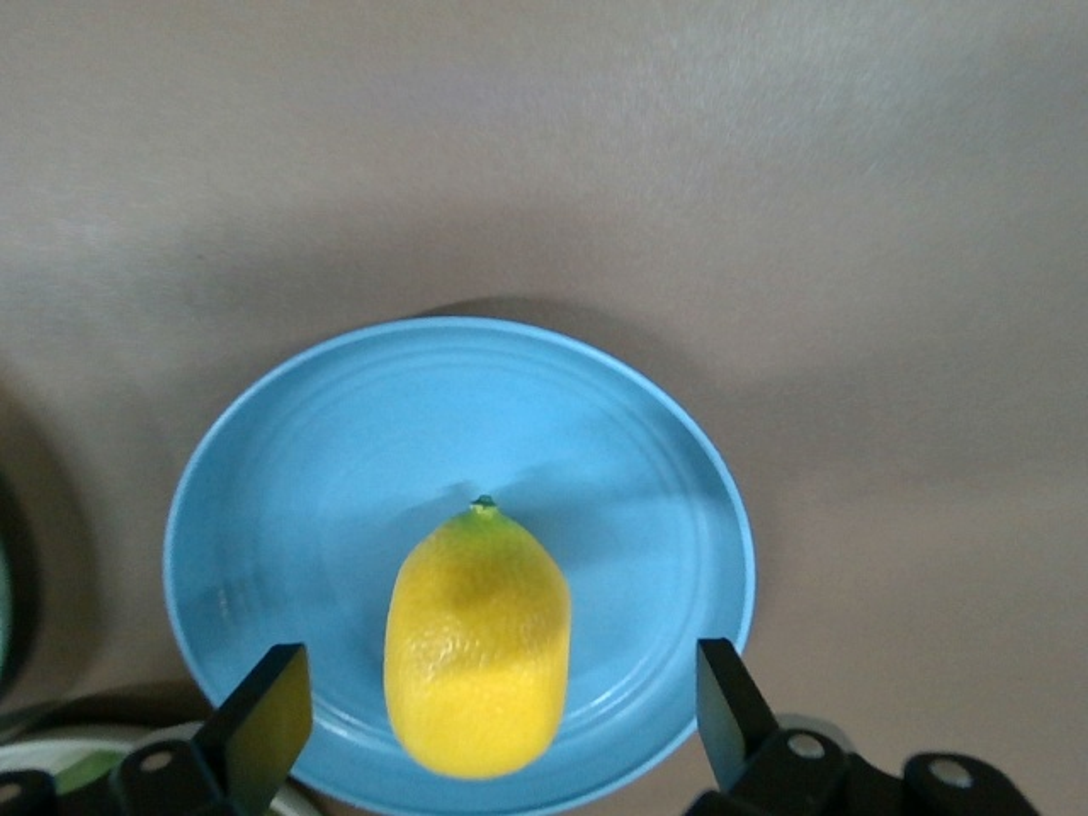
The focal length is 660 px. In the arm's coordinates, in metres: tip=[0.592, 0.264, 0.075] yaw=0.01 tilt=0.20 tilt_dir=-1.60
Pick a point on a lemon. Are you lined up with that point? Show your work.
Lemon: pixel (478, 629)
Spot straight below the gripper: (510, 580)
Offset right in the picture ≈ -0.009 m
Offset up in the picture ≈ -0.009 m
Picture right, in the arm's axes = (cos(yaw), sin(yaw)) = (cos(0.01), sin(0.01)) = (1.000, 0.010)
Picture up, in the arm's axes = (-sin(yaw), cos(yaw)) = (-0.010, 1.000)
Move = offset right × picture right + offset up × picture up = -0.009 × (1.000, 0.010) + (-0.009) × (-0.010, 1.000) = (-0.009, -0.009) m
Target = tip + move = (0.592, 0.264) + (-0.009, -0.009) = (0.583, 0.255) m
Length of the move = √((-0.009)² + (-0.009)²) = 0.013 m
Lined up (within 0.02 m)? 0.013 < 0.02, so yes
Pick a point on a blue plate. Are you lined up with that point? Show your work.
Blue plate: pixel (371, 437)
Spot straight below the gripper: (510, 580)
Offset right in the picture ≈ -0.049 m
Offset up in the picture ≈ 0.030 m
Picture right, in the arm's axes = (cos(yaw), sin(yaw)) = (cos(0.01), sin(0.01)) = (1.000, 0.010)
Picture up, in the arm's axes = (-sin(yaw), cos(yaw)) = (-0.010, 1.000)
Move = offset right × picture right + offset up × picture up = -0.049 × (1.000, 0.010) + 0.030 × (-0.010, 1.000) = (-0.049, 0.030) m
Target = tip + move = (0.592, 0.264) + (-0.049, 0.030) = (0.543, 0.294) m
Length of the move = √((-0.049)² + 0.030²) = 0.057 m
Lined up (within 0.02 m)? 0.057 ≥ 0.02, so no
